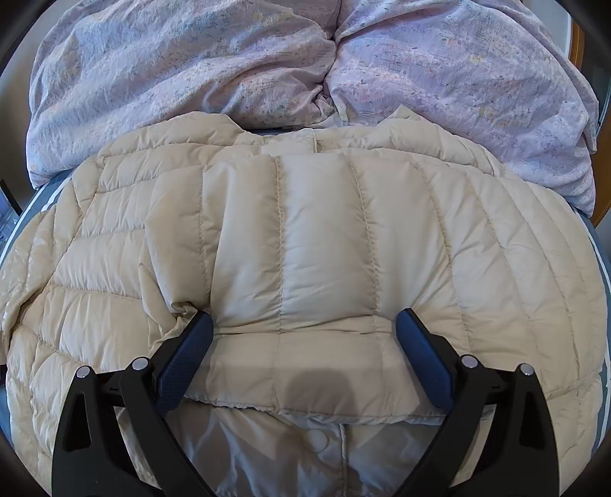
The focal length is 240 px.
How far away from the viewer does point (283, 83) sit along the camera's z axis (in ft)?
0.65

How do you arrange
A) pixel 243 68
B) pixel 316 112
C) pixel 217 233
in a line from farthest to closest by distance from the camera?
pixel 316 112 → pixel 243 68 → pixel 217 233

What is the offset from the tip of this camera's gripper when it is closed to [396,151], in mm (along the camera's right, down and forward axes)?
(70, -111, 32)

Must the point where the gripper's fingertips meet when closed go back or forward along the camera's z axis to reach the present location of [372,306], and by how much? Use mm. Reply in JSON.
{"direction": "back", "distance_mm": 24}

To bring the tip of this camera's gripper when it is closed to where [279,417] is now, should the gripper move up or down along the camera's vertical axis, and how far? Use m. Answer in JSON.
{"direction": "down", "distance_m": 0.032}

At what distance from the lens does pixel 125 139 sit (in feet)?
0.55

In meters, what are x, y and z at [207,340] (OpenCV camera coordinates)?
(-0.043, 0.040, 0.092)

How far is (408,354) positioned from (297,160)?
4.29 inches

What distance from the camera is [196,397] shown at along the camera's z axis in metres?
0.08

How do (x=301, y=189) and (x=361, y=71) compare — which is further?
(x=361, y=71)

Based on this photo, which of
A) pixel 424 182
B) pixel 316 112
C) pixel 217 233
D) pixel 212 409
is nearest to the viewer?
pixel 212 409

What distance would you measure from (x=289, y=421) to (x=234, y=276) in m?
0.07

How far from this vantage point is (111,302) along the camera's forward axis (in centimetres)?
9.6

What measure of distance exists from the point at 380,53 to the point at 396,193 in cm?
19.2

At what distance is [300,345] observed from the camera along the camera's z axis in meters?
0.10

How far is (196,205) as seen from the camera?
0.10 meters

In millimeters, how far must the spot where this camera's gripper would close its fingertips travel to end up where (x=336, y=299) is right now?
34

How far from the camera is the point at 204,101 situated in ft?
0.65

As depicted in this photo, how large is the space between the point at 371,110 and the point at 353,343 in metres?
0.23

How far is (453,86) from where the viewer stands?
167 mm

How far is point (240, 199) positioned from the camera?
0.10 m

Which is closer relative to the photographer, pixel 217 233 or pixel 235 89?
pixel 217 233

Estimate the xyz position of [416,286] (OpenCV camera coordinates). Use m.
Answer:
(0.056, 0.019, 0.108)

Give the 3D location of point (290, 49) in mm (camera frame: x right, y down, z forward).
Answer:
(-15, -209, 182)

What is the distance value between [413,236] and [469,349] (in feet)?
0.22

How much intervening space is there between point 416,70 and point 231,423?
0.31 m

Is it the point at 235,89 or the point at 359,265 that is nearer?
the point at 359,265
